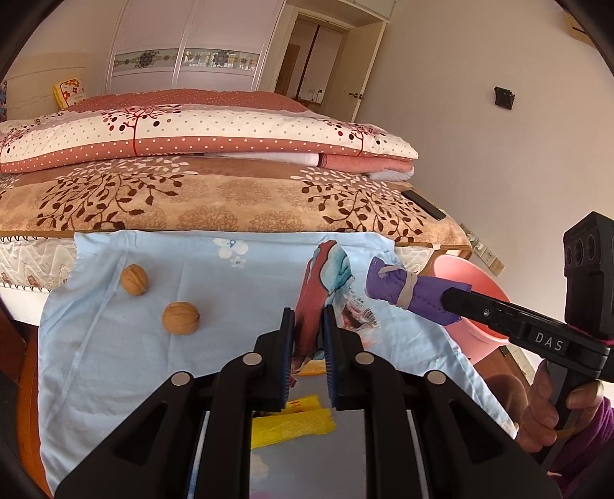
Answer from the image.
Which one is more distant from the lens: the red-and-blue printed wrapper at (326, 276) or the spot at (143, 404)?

the red-and-blue printed wrapper at (326, 276)

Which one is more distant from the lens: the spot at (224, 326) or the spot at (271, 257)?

the spot at (271, 257)

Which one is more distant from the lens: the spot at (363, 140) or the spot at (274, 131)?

the spot at (363, 140)

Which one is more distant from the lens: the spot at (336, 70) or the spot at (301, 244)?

the spot at (336, 70)

